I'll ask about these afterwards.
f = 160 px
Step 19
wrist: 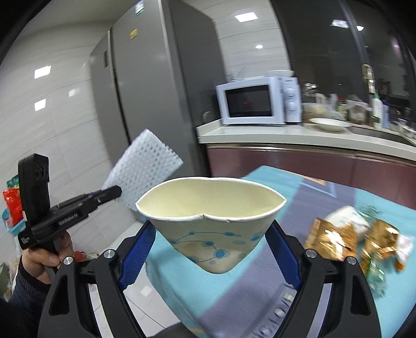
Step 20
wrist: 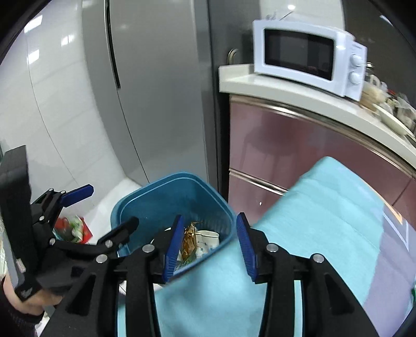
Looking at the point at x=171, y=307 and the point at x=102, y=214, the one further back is the point at x=102, y=214.
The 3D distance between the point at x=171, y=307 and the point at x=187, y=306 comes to 17 millimetres.
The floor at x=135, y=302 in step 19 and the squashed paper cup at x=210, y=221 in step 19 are 1244 millimetres apart.
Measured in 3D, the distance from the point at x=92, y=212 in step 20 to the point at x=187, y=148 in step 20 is 1165 millimetres.
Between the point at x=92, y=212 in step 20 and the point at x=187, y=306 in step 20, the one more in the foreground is the point at x=187, y=306 in step 20.
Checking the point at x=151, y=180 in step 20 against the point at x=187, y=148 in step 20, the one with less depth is the point at x=187, y=148 in step 20.
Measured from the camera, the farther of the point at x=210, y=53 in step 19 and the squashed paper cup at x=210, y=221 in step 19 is the point at x=210, y=53 in step 19.
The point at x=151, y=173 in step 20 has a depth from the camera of 1020 millimetres.
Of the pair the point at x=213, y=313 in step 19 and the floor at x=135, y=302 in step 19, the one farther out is the floor at x=135, y=302 in step 19.
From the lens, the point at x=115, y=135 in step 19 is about 1069 millimetres away.
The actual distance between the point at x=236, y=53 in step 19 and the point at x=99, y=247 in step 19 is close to 2183 millimetres.
